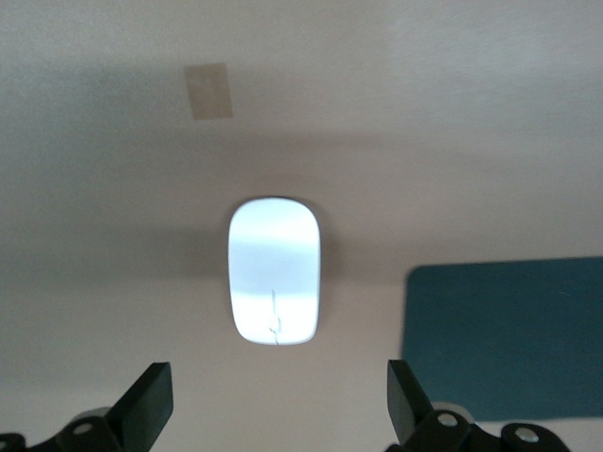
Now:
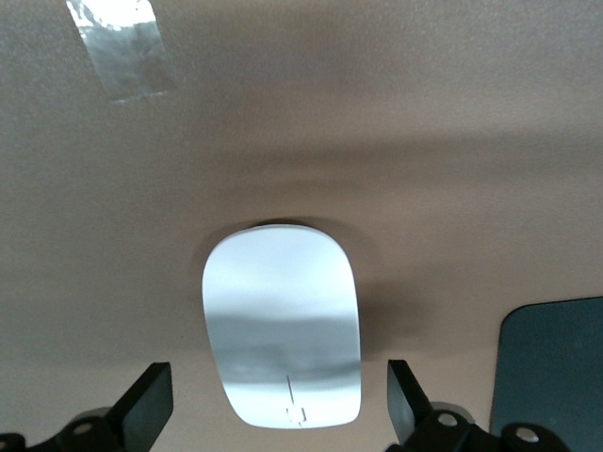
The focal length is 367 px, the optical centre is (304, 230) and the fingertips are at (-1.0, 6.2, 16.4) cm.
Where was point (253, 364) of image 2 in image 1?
[254, 281]
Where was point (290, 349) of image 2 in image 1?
[276, 275]
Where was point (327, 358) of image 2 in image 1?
[299, 282]
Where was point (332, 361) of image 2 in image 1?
[302, 284]
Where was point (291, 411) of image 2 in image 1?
[272, 319]
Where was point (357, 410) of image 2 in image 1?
[314, 329]
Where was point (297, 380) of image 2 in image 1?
[279, 293]
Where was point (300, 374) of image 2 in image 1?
[281, 289]
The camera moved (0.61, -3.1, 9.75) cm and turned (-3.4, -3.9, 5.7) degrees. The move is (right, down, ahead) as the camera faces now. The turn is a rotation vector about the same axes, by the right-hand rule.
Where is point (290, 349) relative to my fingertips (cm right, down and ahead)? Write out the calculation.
In image 1: (276, 275)
Lens distortion: small
Corrected for the turn = (276, 275) rotated by (3.4, 3.9, -5.7) degrees = (305, 254)
Shift in y = 254 - 349 = -95 px
Pixels from centre = 254 - 230 = 24 px
Depth = (focal length * move down - pixels from centre * move ahead) / shift = (367 * (-3.1) - 24 * 9.75) / (-95) = (-1137.7 - 234) / (-95) = -1371.7 / (-95) = 14.4 cm
Right of the camera = (x - centre x) * depth / focal length = (290 - 304) * 14.4 / 367 = -0.5 cm
Down from the camera = (y - centre y) * depth / focal length = (349 - 230) * 14.4 / 367 = 4.7 cm
Offset = (right, down, depth) - fingertips = (-0.5, 4.7, 14.4) - (-1.0, 6.2, 16.4) = (0.5, -1.5, -2.0) cm
Between the fingers? maybe
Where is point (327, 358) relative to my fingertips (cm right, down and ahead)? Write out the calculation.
In image 1: (299, 282)
Lens distortion: small
Corrected for the turn = (299, 282) rotated by (3.4, 3.9, -5.7) degrees = (328, 259)
Shift in y = 259 - 358 = -99 px
Pixels from centre = 259 - 230 = 29 px
Depth = (focal length * move down - pixels from centre * move ahead) / shift = (367 * (-3.1) - 29 * 9.75) / (-99) = (-1137.7 - 282.75) / (-99) = -1420.45 / (-99) = 14.3 cm
Right of the camera = (x - centre x) * depth / focal length = (327 - 304) * 14.3 / 367 = 0.9 cm
Down from the camera = (y - centre y) * depth / focal length = (358 - 230) * 14.3 / 367 = 5.0 cm
Offset = (right, down, depth) - fingertips = (0.9, 5.0, 14.3) - (-1.0, 6.2, 16.4) = (1.9, -1.2, -2.1) cm
Between the fingers? maybe
